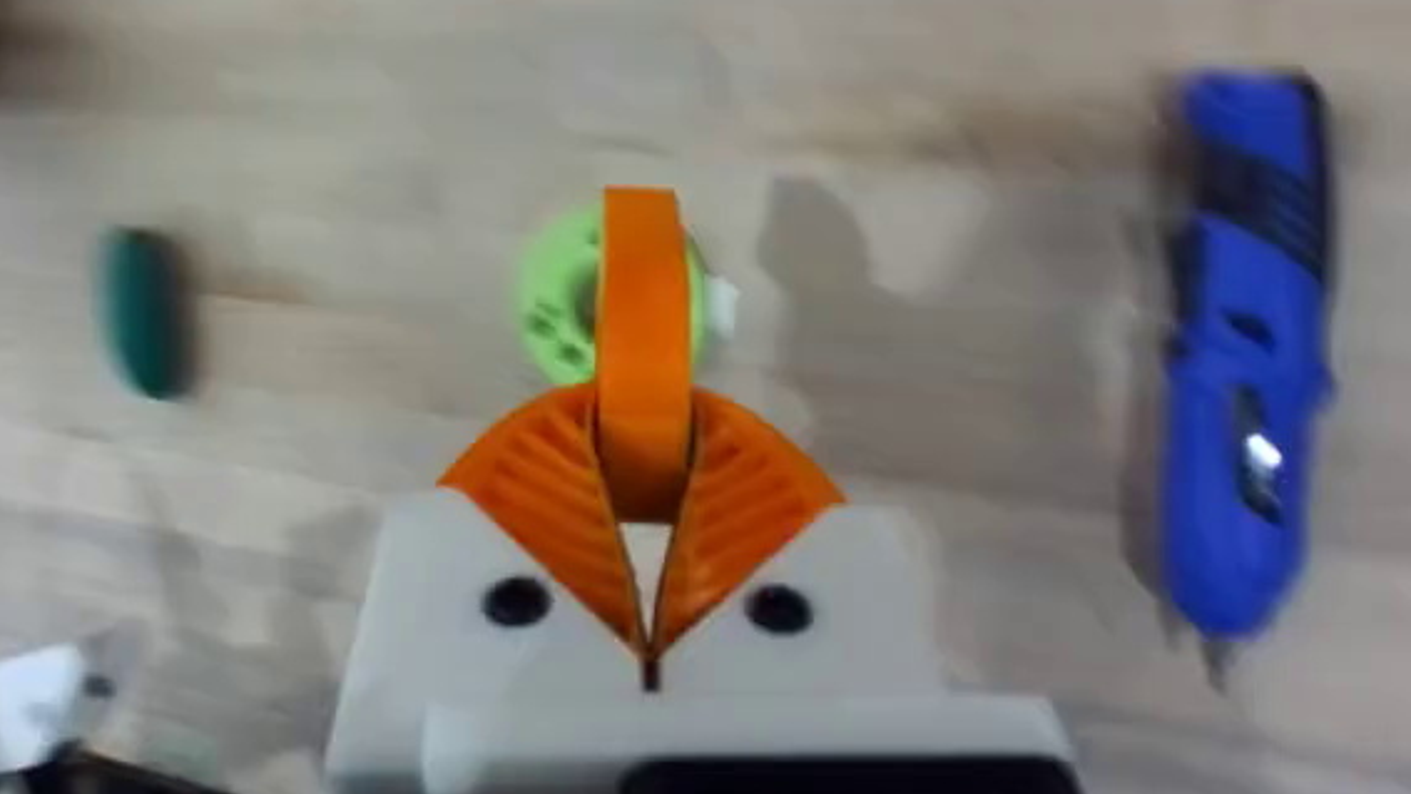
The dark green vegetable at x=148, y=322 is how far from the camera?
(a) 89cm (b) 314cm (c) 48cm (d) 167cm
Answer: (c) 48cm
Compute the real length of the dark green vegetable at x=148, y=322.
(a) 9cm (b) 19cm
Answer: (a) 9cm
